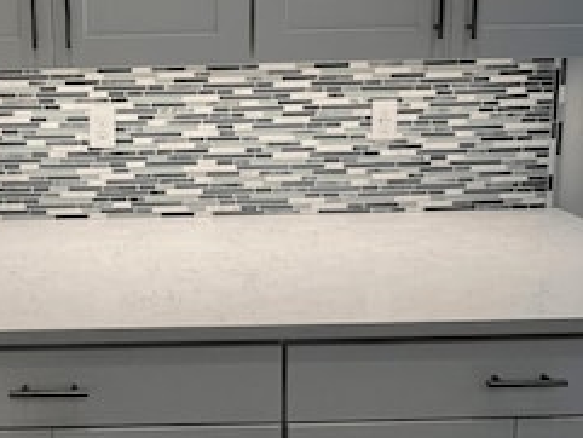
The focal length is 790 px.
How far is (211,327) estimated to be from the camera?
1455 mm

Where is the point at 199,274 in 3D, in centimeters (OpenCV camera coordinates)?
(-20, 12, 171)

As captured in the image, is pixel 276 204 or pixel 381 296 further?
pixel 276 204

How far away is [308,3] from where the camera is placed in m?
1.77

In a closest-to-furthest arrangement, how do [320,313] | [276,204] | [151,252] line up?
[320,313] → [151,252] → [276,204]

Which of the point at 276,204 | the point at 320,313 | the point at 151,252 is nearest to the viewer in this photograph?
the point at 320,313

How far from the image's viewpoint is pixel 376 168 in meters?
2.22

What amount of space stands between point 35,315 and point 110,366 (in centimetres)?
17

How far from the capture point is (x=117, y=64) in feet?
5.62

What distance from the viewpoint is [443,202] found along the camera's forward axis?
7.51 ft

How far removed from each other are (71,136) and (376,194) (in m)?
0.84

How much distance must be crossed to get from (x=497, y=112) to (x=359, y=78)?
39cm

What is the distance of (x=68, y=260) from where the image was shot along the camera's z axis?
175 centimetres

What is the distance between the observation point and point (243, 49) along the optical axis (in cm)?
177

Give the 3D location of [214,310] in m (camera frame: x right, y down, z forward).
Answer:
(-0.15, 0.17, 1.52)

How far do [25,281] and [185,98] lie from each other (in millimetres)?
704

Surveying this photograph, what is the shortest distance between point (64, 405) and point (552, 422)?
925 millimetres

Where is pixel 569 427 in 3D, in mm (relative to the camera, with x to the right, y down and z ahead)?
(507, 389, 1676)

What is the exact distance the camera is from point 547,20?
6.23 ft

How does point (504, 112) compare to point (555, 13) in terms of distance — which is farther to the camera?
point (504, 112)

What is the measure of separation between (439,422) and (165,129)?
0.97 metres

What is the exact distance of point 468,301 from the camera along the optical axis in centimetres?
165

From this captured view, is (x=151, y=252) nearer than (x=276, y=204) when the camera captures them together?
Yes
